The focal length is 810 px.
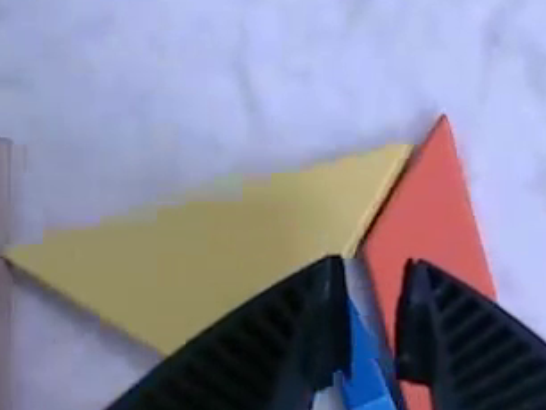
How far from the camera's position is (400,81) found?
186 mm

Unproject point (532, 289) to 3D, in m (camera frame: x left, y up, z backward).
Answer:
(-0.058, -0.019, -0.177)

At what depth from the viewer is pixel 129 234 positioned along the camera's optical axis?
0.627 ft

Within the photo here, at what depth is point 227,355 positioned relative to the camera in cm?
11.0

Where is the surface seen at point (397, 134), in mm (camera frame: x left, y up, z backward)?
(-29, 16, -186)

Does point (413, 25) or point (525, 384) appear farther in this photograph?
point (413, 25)

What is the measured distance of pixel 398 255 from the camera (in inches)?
7.07

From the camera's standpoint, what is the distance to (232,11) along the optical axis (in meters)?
0.196

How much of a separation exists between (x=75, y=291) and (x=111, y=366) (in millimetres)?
20

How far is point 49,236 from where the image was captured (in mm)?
197

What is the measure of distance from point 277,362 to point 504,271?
8.6cm

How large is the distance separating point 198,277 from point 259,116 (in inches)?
1.57

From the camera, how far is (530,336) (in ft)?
0.362

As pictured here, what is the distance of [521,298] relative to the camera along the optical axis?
17.7 cm

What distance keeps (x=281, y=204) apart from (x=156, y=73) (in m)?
0.046

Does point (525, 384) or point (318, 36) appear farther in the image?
point (318, 36)

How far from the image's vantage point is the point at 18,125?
0.675 feet

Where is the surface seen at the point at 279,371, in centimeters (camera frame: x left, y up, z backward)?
(-0.1, -2.2, -10.7)

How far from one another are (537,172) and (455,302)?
0.230 feet

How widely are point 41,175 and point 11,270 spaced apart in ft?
0.076

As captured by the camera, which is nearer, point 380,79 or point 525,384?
point 525,384
